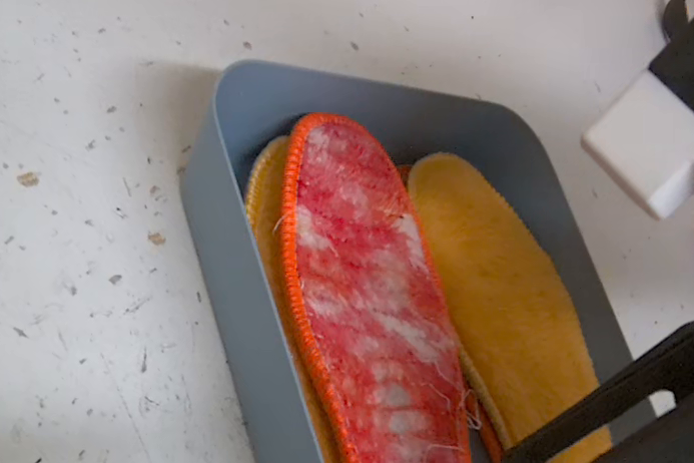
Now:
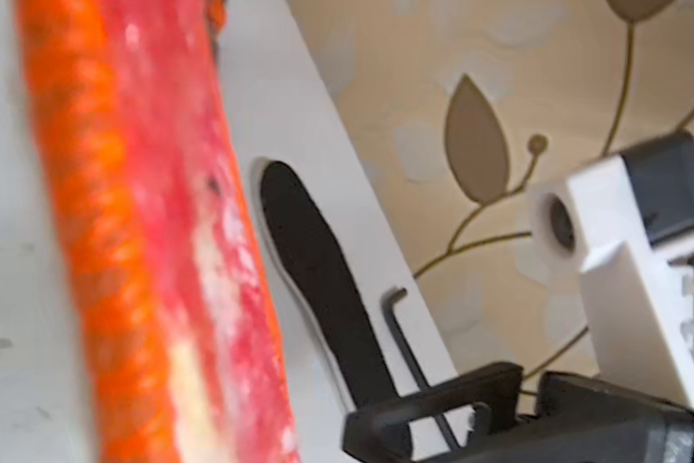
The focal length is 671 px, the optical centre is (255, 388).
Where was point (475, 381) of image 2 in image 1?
moved
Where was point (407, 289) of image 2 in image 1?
out of view
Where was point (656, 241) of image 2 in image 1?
moved
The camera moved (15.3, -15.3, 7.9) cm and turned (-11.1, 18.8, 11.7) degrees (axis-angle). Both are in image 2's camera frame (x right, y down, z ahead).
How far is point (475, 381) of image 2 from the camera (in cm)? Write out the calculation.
Same point in image 1: it moved, so can't triangulate
Depth by eye ≈ 22.1 cm
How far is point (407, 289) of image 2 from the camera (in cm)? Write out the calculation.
Same point in image 1: out of view, so can't triangulate
Depth by eye ≈ 60.5 cm
